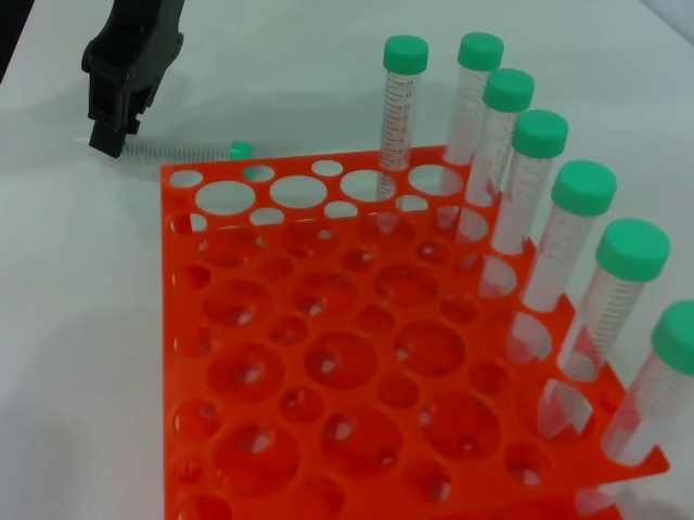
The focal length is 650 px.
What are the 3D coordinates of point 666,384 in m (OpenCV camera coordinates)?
(0.094, 0.036, 0.199)

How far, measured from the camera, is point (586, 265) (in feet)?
1.26

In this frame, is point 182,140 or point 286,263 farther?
point 182,140

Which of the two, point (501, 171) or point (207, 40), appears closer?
point (501, 171)

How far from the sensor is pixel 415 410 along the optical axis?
244mm

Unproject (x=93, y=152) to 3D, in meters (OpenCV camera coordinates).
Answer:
(-0.173, -0.074, 0.439)

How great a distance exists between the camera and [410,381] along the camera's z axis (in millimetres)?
254

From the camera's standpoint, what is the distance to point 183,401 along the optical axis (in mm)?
239

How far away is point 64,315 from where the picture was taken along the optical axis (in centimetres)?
34.0

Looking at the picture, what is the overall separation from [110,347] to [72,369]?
20 mm

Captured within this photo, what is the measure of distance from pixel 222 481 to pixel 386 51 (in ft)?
0.65

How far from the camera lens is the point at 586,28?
61.4cm

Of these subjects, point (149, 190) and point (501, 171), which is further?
point (149, 190)

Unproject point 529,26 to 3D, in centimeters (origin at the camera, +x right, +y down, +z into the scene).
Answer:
(16.2, -21.9, 61.2)

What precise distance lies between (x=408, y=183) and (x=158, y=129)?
0.21 metres

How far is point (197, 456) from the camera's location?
224 millimetres

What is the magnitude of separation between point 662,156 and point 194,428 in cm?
38.6

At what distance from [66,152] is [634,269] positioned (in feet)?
1.21

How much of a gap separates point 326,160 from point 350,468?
0.563ft

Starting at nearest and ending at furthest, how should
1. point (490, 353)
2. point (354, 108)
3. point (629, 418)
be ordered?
point (629, 418) → point (490, 353) → point (354, 108)

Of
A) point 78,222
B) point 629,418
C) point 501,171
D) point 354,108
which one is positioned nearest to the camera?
point 629,418

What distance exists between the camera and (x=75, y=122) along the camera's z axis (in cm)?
46.2

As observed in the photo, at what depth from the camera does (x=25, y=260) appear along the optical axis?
36.6 centimetres
